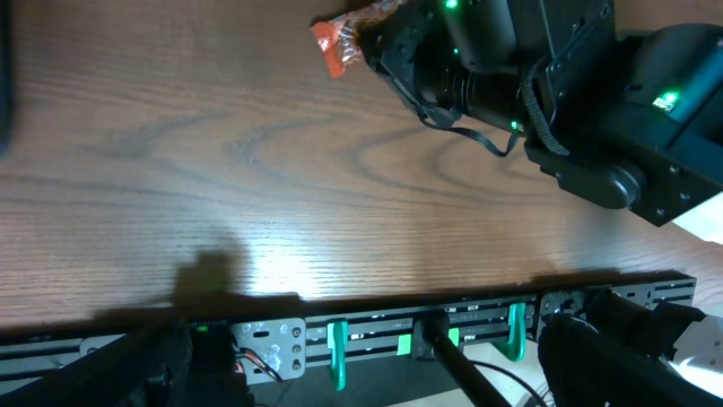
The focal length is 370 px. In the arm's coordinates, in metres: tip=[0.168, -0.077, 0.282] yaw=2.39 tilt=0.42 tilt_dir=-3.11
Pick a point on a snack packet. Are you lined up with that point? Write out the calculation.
Snack packet: pixel (334, 32)
Where the gripper would land: (274, 191)
Gap right in the picture ≈ 0.060 m
Gap up in the picture ≈ 0.156 m
Picture right, in the arm's axes = (cos(yaw), sin(yaw)) = (cos(2.39), sin(2.39)) = (-0.731, 0.683)
Picture up, in the arm's axes = (-sin(yaw), cos(yaw)) = (-0.683, -0.731)
Move = gap right × picture right + gap up × picture up = 0.060 × (-0.731, 0.683) + 0.156 × (-0.683, -0.731) = (-0.150, -0.073) m
Goal = tip + move = (0.168, -0.077) + (-0.150, -0.073) = (0.018, -0.150) m
Distance to move = √((-0.150)² + (-0.073)²) = 0.167 m
Lined up (within 0.02 m)? 0.167 ≥ 0.02, so no
